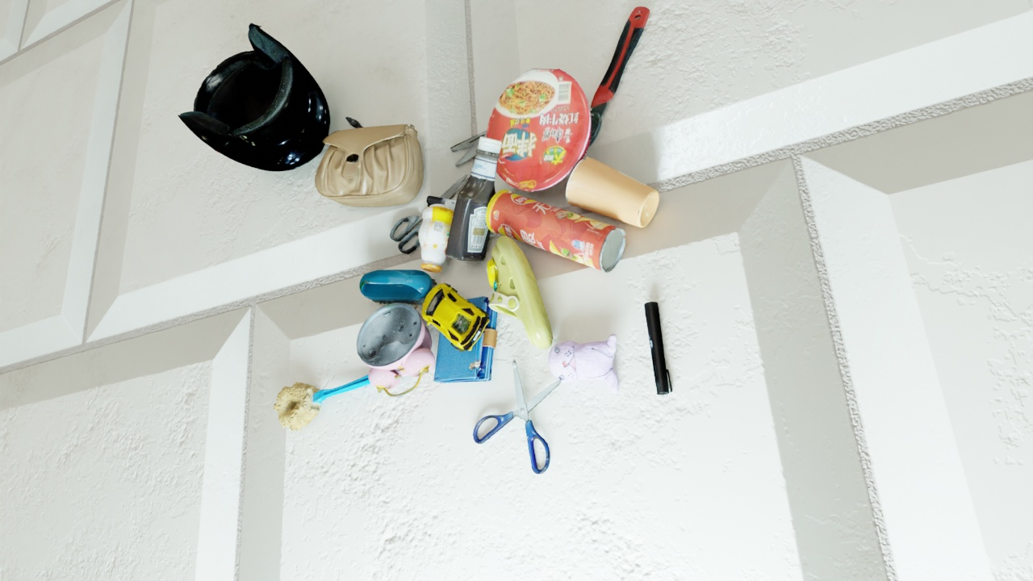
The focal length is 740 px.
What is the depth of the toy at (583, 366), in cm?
106.0
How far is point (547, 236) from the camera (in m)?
1.09
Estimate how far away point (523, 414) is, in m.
1.08
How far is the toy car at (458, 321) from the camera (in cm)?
114.5
